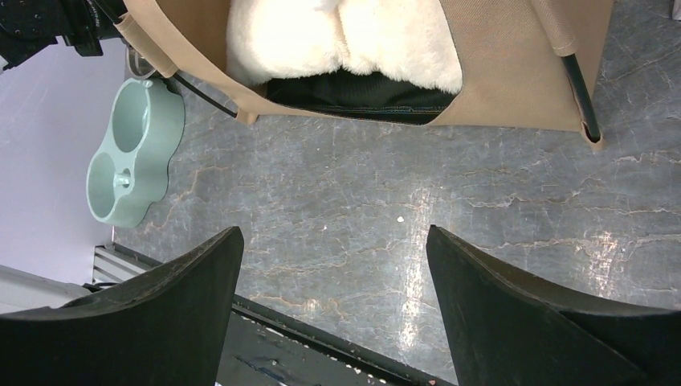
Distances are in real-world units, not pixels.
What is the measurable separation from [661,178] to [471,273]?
0.841 feet

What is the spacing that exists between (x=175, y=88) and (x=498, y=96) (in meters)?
0.546

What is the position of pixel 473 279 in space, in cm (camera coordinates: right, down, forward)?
(3.9, 2.5, 9.9)

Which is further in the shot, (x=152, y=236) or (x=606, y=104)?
(x=152, y=236)

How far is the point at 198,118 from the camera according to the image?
1.852 feet

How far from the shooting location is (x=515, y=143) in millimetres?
309

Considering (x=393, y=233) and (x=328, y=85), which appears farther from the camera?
(x=328, y=85)

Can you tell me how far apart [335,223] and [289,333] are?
6.48 inches

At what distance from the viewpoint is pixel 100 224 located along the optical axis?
765mm

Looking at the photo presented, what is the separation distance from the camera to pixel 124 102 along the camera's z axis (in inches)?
24.45

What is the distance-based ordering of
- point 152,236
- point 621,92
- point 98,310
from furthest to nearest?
point 152,236 > point 621,92 > point 98,310

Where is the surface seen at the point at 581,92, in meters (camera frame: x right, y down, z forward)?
(0.141, -0.059, 0.200)

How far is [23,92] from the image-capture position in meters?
0.633

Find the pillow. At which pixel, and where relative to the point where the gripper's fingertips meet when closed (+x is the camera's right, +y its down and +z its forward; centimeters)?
(345, 41), offset (0.8, -15.6, 16.4)

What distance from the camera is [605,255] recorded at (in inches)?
10.69

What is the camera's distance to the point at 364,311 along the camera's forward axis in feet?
1.279

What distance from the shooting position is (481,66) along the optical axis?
21.9cm

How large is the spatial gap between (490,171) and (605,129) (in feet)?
0.301
